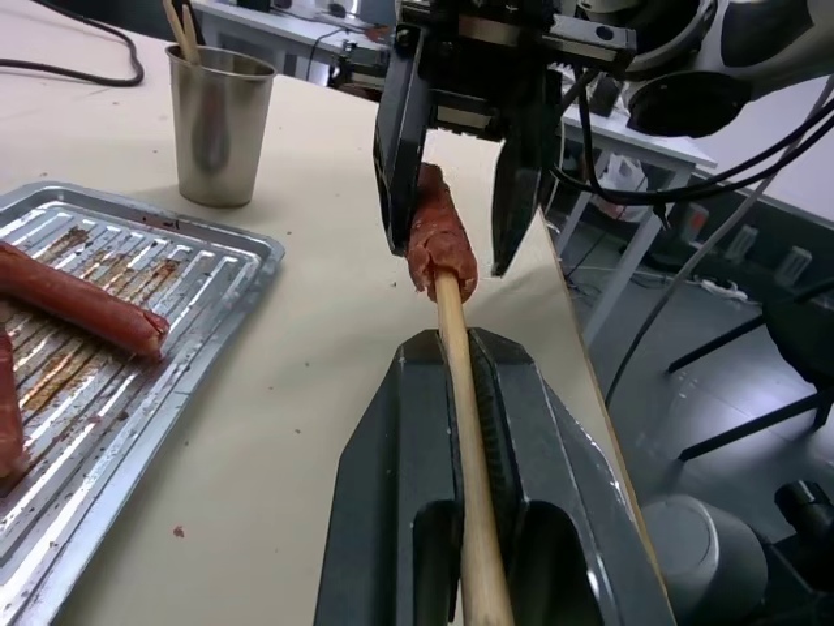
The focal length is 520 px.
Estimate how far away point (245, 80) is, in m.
0.296
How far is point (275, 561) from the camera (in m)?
0.153
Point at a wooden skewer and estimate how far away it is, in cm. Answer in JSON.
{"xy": [488, 607], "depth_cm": 6.0}
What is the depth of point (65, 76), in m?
0.473
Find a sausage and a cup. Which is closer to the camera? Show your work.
Sausage: pixel (438, 244), depth ≈ 13.3 cm
Cup: pixel (222, 94), depth ≈ 29.7 cm
Comparison: 13.3 < 29.7
Closer: sausage
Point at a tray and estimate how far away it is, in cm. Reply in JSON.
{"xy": [102, 407], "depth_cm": 18.1}
